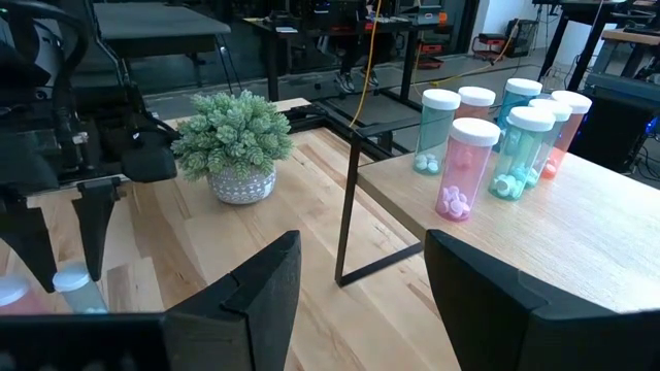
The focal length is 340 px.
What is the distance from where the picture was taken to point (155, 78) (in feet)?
10.635

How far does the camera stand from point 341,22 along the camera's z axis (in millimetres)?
2261

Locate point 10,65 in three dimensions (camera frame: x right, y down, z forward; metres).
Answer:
(-0.208, -0.077, 0.212)

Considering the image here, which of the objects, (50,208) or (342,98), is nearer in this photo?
(50,208)

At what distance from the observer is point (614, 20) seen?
2583 millimetres

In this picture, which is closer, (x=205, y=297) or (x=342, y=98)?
(x=205, y=297)

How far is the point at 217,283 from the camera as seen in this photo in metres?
0.070

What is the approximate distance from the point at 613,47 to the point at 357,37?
1.976m

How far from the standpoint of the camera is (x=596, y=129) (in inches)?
89.62

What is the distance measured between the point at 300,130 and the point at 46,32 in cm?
47.3

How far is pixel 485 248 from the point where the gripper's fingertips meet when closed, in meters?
0.118

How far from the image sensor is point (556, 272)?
7.19 inches

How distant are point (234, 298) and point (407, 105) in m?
3.376

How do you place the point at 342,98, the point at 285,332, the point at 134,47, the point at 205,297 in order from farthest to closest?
the point at 342,98
the point at 134,47
the point at 285,332
the point at 205,297

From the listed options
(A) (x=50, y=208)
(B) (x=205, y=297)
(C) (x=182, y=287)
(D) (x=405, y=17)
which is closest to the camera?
(B) (x=205, y=297)

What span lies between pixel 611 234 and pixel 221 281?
0.805 ft

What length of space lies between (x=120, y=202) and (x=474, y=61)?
16.486 ft

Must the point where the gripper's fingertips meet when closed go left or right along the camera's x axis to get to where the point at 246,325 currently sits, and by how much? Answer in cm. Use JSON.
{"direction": "left", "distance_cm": 2.6}

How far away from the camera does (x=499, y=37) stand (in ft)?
15.892

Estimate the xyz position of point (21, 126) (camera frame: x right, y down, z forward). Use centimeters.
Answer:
(-21.8, -4.1, 22.9)

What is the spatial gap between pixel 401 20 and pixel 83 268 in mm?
2756

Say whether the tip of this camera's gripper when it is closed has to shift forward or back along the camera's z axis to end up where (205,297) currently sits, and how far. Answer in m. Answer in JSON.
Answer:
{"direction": "back", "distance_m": 0.046}

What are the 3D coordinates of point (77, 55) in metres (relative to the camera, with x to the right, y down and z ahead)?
(-0.187, -0.095, 0.239)

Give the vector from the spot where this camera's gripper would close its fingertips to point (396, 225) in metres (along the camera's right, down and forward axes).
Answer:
(0.068, 0.033, 0.332)

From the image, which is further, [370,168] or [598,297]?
[370,168]

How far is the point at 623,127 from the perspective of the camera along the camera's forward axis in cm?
215.5

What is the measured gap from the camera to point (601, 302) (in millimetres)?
166
